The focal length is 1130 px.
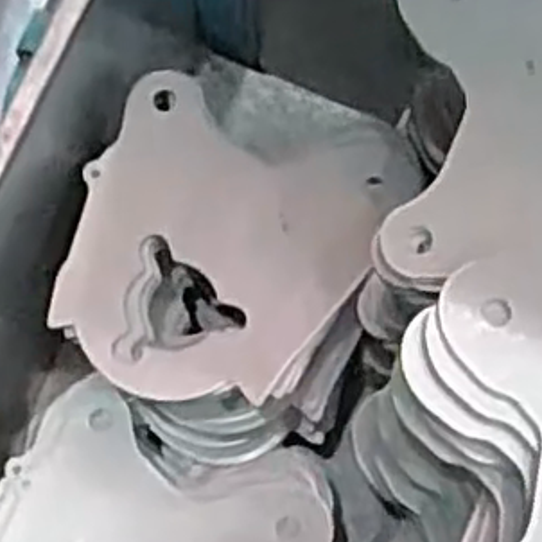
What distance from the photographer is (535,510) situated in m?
0.382

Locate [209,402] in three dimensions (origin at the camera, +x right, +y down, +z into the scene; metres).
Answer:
(-0.028, 0.059, 0.499)

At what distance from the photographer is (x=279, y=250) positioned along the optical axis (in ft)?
1.602

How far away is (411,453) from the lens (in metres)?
0.445

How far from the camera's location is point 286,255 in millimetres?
488

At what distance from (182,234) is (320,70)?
205 millimetres

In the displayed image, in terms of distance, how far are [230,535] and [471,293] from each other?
17.8 centimetres

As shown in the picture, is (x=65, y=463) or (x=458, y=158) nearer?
(x=458, y=158)

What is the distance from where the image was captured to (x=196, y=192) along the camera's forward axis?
0.496m

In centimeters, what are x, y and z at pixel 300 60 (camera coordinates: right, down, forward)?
(1.7, -11.9, 65.1)

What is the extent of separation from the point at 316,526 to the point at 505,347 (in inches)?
6.24

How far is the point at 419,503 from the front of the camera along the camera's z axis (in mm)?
465

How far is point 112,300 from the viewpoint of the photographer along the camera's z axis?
0.480 meters

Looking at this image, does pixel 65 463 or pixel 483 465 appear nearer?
pixel 483 465

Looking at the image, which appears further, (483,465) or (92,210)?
(92,210)

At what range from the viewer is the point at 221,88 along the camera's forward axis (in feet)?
2.176

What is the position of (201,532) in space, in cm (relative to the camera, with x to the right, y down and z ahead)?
(-3.2, 12.0, 50.9)

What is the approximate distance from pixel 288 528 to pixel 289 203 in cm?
14.8

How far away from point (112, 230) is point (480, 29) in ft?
0.563

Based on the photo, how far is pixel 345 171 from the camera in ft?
1.655
